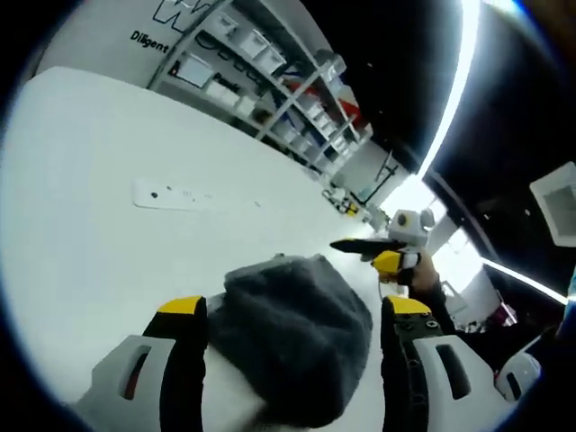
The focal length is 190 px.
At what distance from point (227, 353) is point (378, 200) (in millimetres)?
6279

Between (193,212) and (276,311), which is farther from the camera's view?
(193,212)

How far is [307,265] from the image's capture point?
0.606 ft

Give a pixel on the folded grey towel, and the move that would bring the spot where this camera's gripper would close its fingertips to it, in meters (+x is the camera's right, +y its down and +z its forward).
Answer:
(301,337), offset (0.011, 0.046, 0.003)

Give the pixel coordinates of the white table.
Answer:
(81, 225)

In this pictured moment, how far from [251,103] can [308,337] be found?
2.61 metres

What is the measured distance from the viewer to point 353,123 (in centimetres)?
450.2

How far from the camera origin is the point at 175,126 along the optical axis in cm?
39.6

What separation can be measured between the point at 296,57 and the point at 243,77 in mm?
791

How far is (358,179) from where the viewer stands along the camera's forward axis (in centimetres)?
587.7

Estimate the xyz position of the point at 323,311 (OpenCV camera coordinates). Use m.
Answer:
(0.030, 0.089, 0.157)

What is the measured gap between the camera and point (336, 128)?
3.41 m

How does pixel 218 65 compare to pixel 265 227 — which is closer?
pixel 265 227

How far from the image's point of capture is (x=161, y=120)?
362 millimetres

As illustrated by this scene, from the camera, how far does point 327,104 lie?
3278 mm

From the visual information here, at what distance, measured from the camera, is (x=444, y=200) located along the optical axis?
463.8 cm

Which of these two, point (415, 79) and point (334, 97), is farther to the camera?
point (334, 97)

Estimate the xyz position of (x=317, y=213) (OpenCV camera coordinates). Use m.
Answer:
(0.096, -0.005, 0.699)

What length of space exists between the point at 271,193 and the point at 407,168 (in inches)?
248.07
